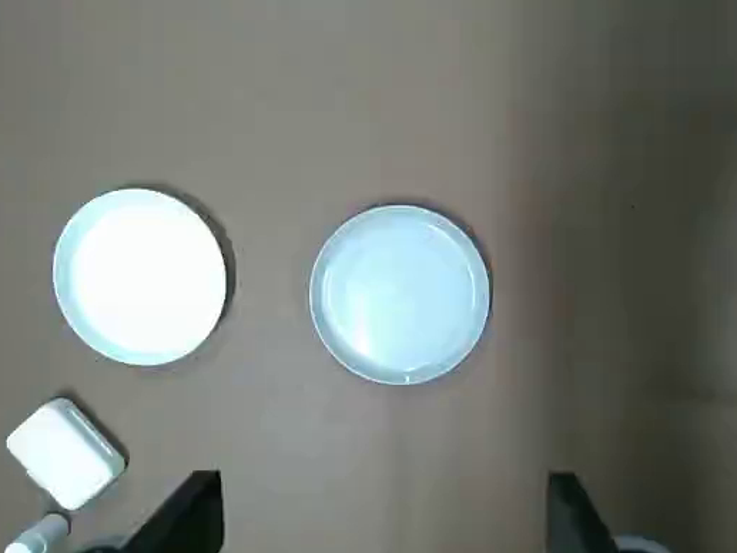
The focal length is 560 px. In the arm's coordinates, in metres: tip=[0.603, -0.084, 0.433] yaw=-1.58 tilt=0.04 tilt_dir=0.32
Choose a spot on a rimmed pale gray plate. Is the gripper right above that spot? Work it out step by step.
Rimmed pale gray plate: pixel (398, 292)
Where the gripper would land: (421, 312)
Error right in the picture ≈ -0.023 m
Error up in the picture ≈ 0.020 m
Picture right, in the arm's axes = (cos(yaw), sin(yaw)) = (cos(-1.58), sin(-1.58)) = (-0.009, -1.000)
Picture up, in the arm's axes = (-sin(yaw), cos(yaw)) = (1.000, -0.009)
Move = error right × picture right + error up × picture up = -0.023 × (-0.009, -1.000) + 0.020 × (1.000, -0.009) = (0.020, 0.023) m
New position = tip + move = (0.603, -0.084) + (0.020, 0.023) = (0.623, -0.061) m
Length of the move = √(0.020² + 0.023²) = 0.030 m
Lined up (within 0.02 m)? 0.030 ≥ 0.02, so no
